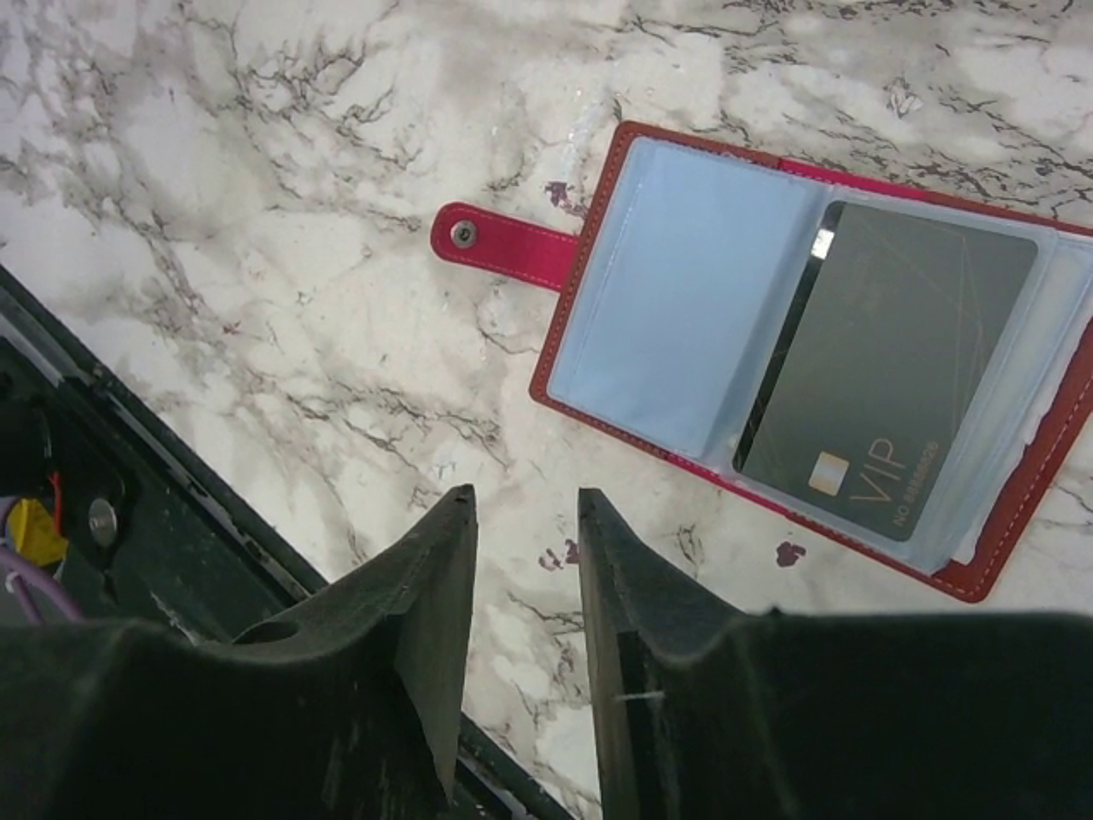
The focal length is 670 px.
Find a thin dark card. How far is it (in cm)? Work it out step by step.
Pixel: (905, 299)
Endpoints: (813, 505), (937, 221)
Size in pixels = sqrt((937 - 813)^2 + (505 - 221)^2) = 310 px
Physical size: about 8.7 cm
Distance = focal length * physical size / size in pixels = 670 * 8.7 / 310 = 18.8 cm
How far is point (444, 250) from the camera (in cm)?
23.7
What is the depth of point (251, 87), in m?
0.329
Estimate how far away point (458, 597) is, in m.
0.116
